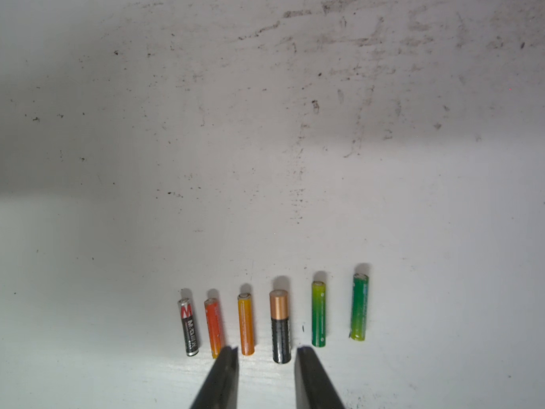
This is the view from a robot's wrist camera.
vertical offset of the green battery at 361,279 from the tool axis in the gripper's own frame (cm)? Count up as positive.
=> -3.4
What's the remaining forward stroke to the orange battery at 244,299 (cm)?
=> 9.1
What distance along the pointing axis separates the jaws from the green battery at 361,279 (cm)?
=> 8.3
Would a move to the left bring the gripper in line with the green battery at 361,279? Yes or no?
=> no
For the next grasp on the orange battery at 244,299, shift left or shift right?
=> left
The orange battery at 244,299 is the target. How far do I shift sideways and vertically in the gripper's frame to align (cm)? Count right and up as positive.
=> (-1.2, -5.9)
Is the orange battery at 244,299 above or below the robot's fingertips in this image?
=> above
